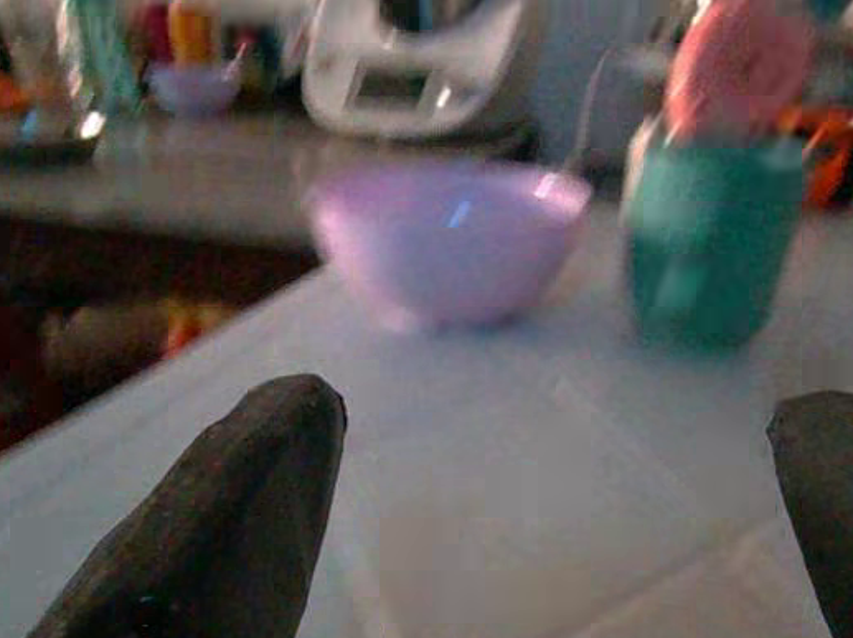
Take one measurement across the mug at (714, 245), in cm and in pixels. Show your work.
True span ~ 7.0 cm
Opposite edges: (629, 245), (789, 245)
Span in pixels = 789 - 629 = 160 px
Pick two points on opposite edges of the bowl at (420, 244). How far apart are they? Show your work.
True span ~ 12.9 cm
Opposite edges: (318, 248), (574, 240)
Span in pixels = sqrt((574 - 318)**2 + (248 - 240)**2) = 256 px
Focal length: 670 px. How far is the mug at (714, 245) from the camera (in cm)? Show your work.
Depth = focal length * true span / span in pixels = 670 * 7.0 / 160 = 29.3 cm
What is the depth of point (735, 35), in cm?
64.2
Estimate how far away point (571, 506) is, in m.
0.216
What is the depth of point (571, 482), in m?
0.228
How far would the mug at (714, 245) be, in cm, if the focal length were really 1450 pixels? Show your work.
Depth = focal length * true span / span in pixels = 1450 * 7.0 / 160 = 63.4 cm
